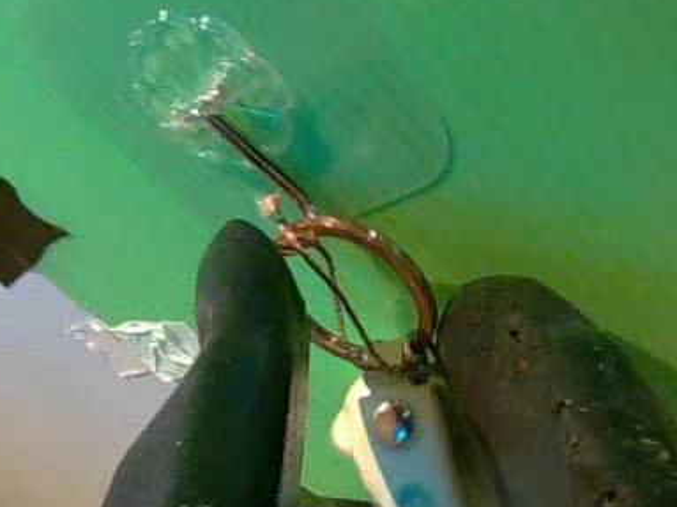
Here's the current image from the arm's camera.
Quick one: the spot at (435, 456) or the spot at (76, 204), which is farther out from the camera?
spot at (76, 204)

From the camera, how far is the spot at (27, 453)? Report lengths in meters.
0.387

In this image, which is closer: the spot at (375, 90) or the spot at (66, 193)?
spot at (375, 90)

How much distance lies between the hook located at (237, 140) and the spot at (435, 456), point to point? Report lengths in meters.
0.057

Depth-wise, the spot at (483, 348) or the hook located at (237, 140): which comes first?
spot at (483, 348)

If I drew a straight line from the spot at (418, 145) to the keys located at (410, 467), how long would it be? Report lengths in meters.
0.046

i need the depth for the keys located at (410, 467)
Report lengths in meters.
0.104

